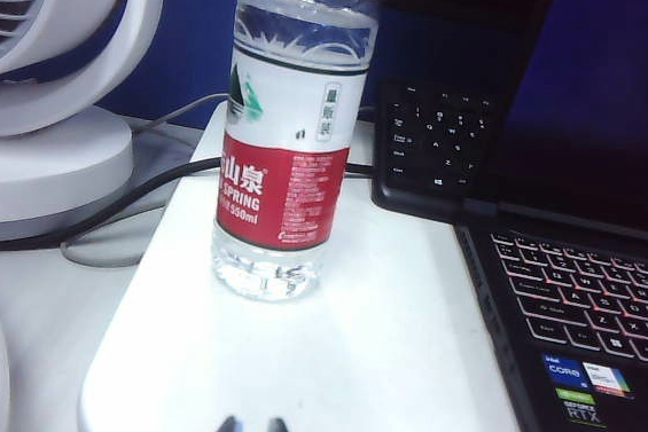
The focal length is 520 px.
Measuring how far the laptop seen at x=549, y=301 is from the white fan seen at x=26, y=158, with the tape's end hooked on the laptop seen at x=549, y=301, which way does the tape run across the photo: right or left?
Left.

Relative to the white fan seen at x=26, y=158, is the camera's pointing error a leftward one?
No.

Judging by the camera image, is 'the gripper is not to the left of the laptop seen at x=549, y=301' true or false?
False.

